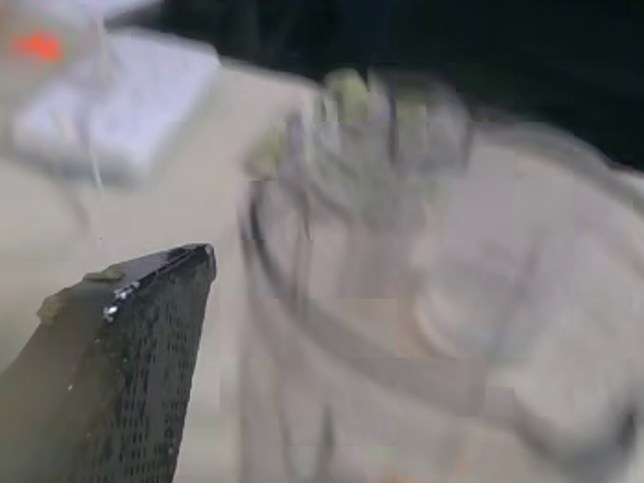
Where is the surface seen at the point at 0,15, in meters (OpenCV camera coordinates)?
(-0.251, -0.178, 0.592)

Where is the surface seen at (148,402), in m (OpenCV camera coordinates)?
(-0.018, 0.017, 0.078)

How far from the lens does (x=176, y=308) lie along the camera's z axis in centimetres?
8.7

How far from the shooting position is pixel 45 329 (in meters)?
0.07

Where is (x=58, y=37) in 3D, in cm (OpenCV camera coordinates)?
(-21.6, -16.9, 61.9)

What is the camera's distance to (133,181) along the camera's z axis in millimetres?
485

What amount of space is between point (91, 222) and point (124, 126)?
0.09m

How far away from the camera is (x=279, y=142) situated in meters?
0.52

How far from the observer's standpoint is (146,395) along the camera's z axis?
0.254ft

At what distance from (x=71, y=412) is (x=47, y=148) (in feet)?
1.46

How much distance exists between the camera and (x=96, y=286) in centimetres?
7.6

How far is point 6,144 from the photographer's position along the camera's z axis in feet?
1.61

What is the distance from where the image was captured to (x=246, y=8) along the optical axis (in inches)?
37.77

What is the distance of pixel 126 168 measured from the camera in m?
0.48
